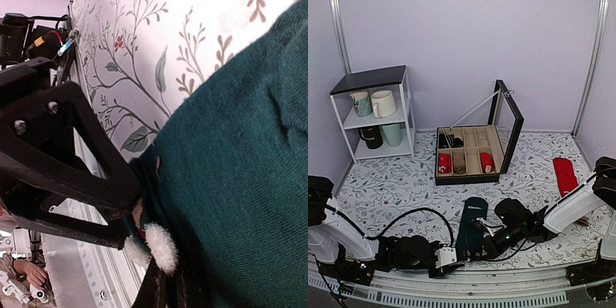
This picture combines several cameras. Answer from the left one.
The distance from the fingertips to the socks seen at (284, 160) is 6.9 cm.
